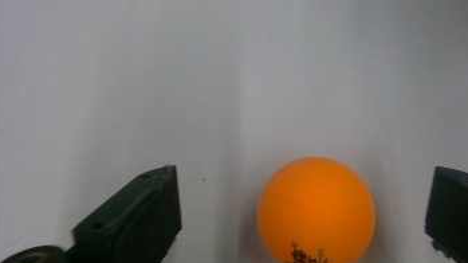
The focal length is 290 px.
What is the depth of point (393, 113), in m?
0.135
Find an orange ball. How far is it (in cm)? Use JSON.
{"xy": [317, 216], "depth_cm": 8.7}
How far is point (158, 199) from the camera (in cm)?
7.8
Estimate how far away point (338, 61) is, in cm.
14.4
